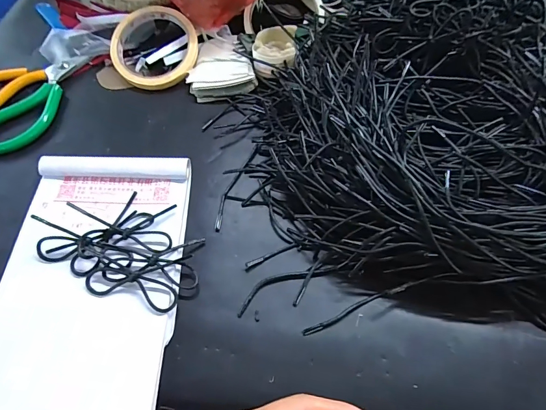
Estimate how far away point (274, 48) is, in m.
0.375
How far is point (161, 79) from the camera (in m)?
0.388
